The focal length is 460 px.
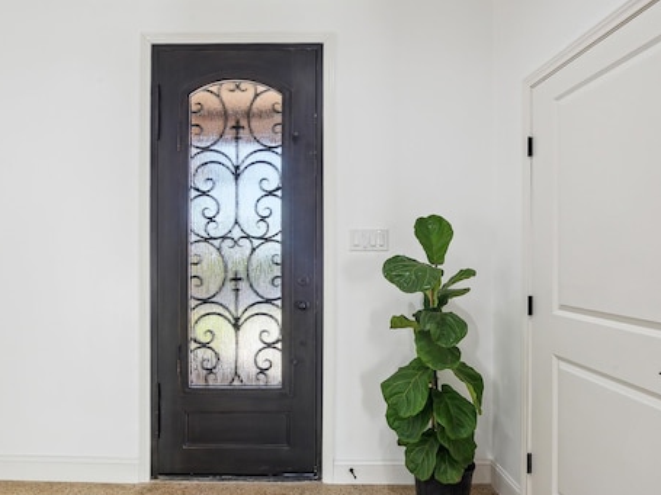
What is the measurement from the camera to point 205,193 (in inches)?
95.0

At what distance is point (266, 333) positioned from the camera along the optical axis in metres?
2.44

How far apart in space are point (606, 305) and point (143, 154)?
2186mm

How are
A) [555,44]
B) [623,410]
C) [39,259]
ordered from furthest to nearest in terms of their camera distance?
[39,259] > [555,44] > [623,410]

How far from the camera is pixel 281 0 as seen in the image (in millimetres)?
2436

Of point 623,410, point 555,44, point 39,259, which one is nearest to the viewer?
point 623,410

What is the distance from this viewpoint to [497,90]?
2473 mm

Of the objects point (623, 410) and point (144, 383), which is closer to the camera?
point (623, 410)

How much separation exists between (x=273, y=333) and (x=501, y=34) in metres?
1.95

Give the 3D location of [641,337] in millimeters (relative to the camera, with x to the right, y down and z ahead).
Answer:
(949, 277, 1485)

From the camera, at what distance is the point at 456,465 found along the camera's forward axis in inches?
80.0

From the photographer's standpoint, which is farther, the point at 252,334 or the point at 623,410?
the point at 252,334

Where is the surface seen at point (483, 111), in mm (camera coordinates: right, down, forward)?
(801, -725, 2507)

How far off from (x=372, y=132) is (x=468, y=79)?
58 centimetres

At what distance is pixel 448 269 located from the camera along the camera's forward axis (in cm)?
246

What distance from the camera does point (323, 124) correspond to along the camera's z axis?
8.00 ft

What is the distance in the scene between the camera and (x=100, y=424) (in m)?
2.34

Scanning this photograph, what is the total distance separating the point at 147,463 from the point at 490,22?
9.76 ft

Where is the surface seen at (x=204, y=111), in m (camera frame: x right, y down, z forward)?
(-0.69, -0.74, 2.42)

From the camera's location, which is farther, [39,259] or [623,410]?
[39,259]

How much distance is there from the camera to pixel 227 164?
2.42 m

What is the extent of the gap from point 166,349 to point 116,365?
0.90 feet

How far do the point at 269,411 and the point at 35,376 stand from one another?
4.17ft
